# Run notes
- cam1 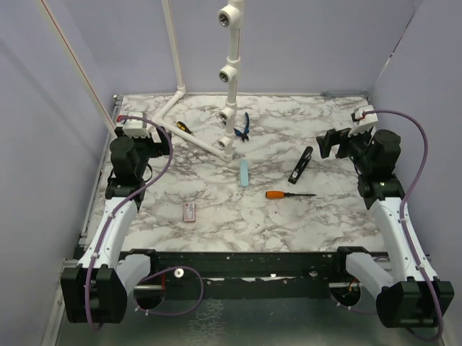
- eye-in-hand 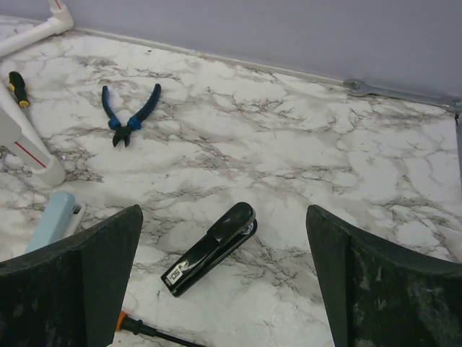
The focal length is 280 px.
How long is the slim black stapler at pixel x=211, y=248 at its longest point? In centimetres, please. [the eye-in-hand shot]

Maybe 14.4 cm.

